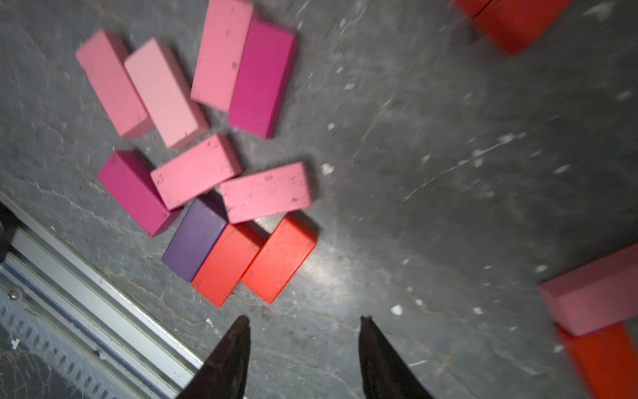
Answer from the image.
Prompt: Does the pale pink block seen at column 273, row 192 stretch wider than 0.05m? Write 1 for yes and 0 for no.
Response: 0

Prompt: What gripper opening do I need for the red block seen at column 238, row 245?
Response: Something like 0.029m.

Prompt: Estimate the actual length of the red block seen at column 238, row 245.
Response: Maybe 0.061m.

